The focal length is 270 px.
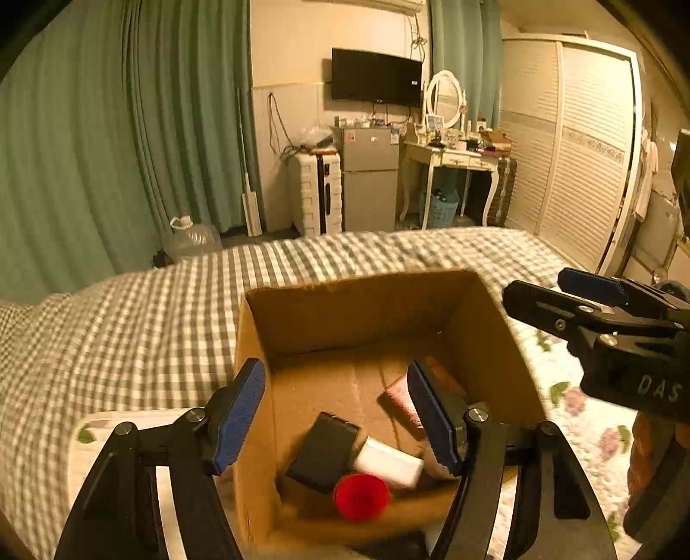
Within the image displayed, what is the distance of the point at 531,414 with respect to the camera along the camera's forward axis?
0.505ft

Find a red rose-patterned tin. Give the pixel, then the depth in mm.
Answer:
(401, 394), 247 mm

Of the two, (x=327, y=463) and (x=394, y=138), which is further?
(x=394, y=138)

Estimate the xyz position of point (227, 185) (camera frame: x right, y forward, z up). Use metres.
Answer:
(-0.830, 1.794, 0.841)

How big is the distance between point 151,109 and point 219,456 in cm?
220.3

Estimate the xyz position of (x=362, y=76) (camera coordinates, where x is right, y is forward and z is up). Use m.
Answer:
(0.191, 1.432, 1.572)

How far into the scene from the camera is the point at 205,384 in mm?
244

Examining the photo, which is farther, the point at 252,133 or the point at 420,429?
the point at 252,133

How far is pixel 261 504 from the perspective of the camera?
12.9 centimetres

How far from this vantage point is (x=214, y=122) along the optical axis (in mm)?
1469

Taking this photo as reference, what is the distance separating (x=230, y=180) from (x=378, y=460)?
2.062 meters

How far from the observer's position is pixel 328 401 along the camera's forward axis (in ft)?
0.814

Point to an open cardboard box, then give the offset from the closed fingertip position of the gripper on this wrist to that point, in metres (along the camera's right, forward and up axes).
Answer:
(316, 387), offset (-0.019, 0.126, -0.059)

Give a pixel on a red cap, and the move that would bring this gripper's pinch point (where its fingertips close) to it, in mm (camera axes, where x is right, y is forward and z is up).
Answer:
[361,496], offset (17, 3, -94)

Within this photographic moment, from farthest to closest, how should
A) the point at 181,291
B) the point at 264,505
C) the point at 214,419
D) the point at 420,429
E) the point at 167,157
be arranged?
the point at 167,157, the point at 181,291, the point at 420,429, the point at 264,505, the point at 214,419

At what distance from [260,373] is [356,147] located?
1686 mm

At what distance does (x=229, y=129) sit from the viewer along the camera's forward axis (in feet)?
5.068

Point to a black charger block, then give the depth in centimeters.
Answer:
[324,450], 18.3 centimeters

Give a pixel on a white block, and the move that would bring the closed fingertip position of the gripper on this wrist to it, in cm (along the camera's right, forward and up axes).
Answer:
(388, 463), offset (4.1, 4.0, -9.5)

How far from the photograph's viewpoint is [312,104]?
1.542 metres

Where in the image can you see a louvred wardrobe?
(574, 151)

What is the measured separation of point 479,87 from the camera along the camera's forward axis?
155.0cm

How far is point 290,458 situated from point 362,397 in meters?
0.093
